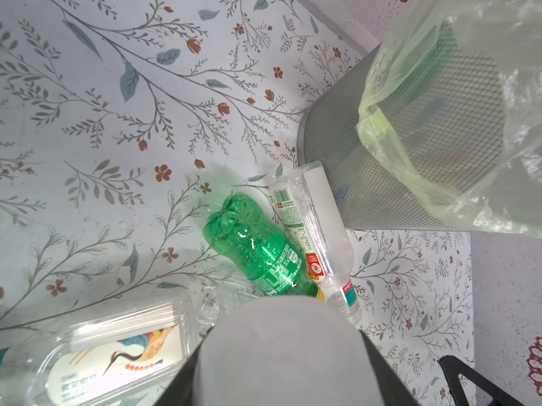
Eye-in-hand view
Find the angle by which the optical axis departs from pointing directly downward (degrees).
30
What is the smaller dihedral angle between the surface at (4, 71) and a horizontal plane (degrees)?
0
